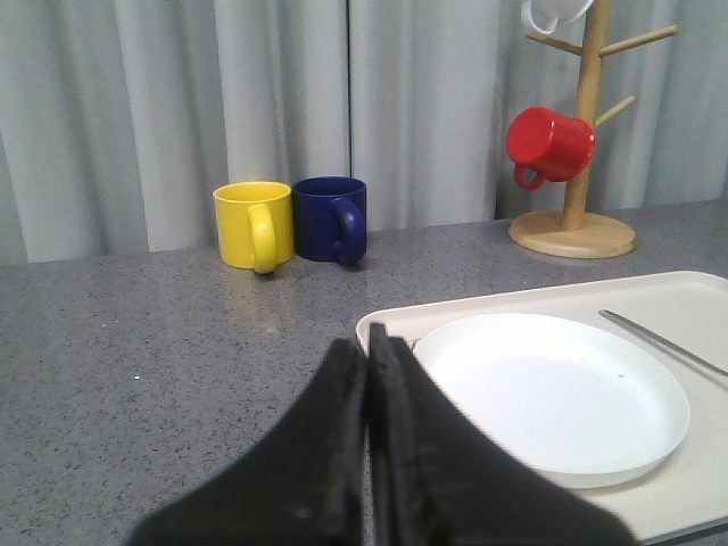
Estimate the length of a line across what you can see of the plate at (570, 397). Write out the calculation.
Physical size ≈ 18.2 cm
Edge pixels: (450, 322), (665, 458)
Size in the image = √((665 − 450)² + (458 − 322)²) = 254 px
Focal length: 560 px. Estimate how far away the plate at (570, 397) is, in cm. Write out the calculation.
Depth = focal length × physical size ÷ size in the image = 560 × 18.2 ÷ 254 = 40.1 cm
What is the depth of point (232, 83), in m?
0.643
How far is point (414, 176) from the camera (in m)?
0.748
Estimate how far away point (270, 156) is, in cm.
69.1
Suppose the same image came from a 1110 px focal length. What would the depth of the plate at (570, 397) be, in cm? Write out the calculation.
Depth = focal length × physical size ÷ size in the image = 1110 × 18.2 ÷ 254 = 79.5 cm
